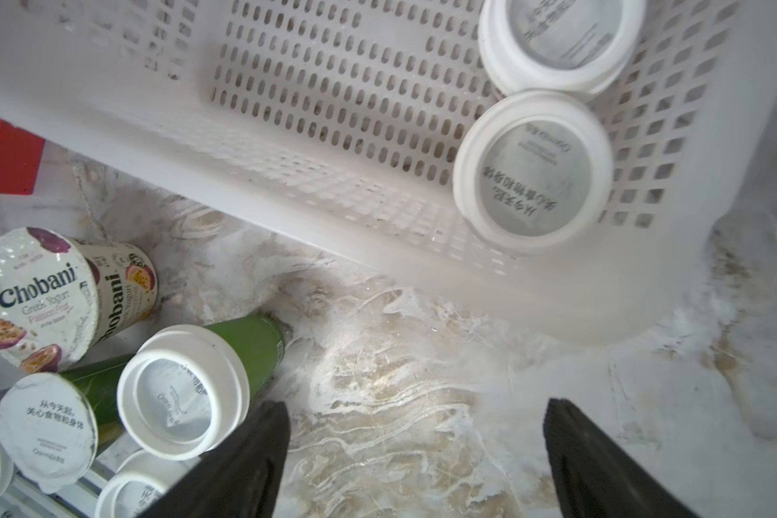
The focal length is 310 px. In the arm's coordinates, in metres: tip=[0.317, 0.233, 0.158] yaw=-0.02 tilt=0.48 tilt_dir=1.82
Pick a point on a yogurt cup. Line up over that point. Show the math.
Yogurt cup: at (58, 412)
Going straight down, the gripper lands at: (445, 310)
Error right in the picture ≈ -0.249 m
Error up in the picture ≈ -0.058 m
Picture right, in the arm's axes = (cos(yaw), sin(yaw)) = (cos(-0.02), sin(-0.02)) = (1.000, -0.020)
Picture up, in the arm's axes = (-sin(yaw), cos(yaw)) = (0.020, 1.000)
Move = error right × picture right + error up × picture up = -0.249 × (1.000, -0.020) + (-0.058) × (0.020, 1.000) = (-0.250, -0.053) m
Goal = tip + move = (0.317, 0.233) + (-0.250, -0.053) = (0.067, 0.180) m
Length of the move = √((-0.250)² + (-0.053)²) = 0.256 m
Lined up before the move (within 0.02 m)? 0.256 ≥ 0.02, so no
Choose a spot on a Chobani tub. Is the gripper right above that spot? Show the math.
Chobani tub: at (67, 290)
Going straight down, the gripper lands at: (445, 310)
Error right in the picture ≈ -0.252 m
Error up in the picture ≈ 0.015 m
Picture right, in the arm's axes = (cos(yaw), sin(yaw)) = (cos(-0.02), sin(-0.02)) = (1.000, -0.020)
Picture up, in the arm's axes = (-sin(yaw), cos(yaw)) = (0.020, 1.000)
Move = error right × picture right + error up × picture up = -0.252 × (1.000, -0.020) + 0.015 × (0.020, 1.000) = (-0.252, 0.020) m
Goal = tip + move = (0.317, 0.233) + (-0.252, 0.020) = (0.065, 0.253) m
Length of the move = √((-0.252)² + 0.020²) = 0.253 m
Lined up (within 0.02 m)? 0.253 ≥ 0.02, so no
